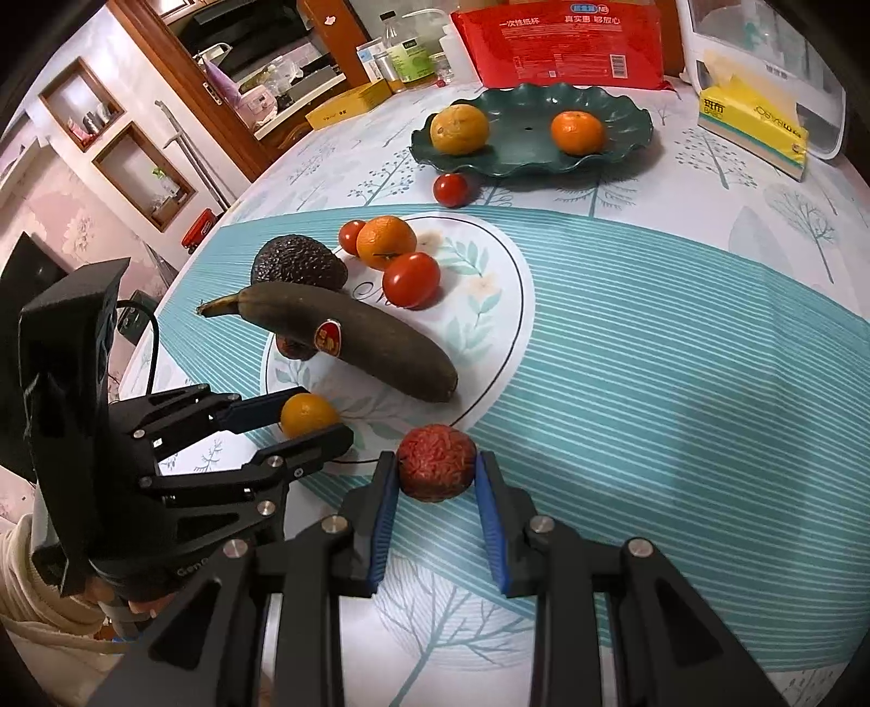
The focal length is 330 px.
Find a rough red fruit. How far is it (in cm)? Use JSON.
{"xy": [436, 455], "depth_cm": 11.4}
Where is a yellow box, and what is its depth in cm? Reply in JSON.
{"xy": [360, 99], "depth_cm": 47.7}
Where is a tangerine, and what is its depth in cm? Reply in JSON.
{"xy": [385, 239], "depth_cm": 19.8}
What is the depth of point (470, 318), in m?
0.186
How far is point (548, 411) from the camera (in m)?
0.148
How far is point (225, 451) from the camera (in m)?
0.213
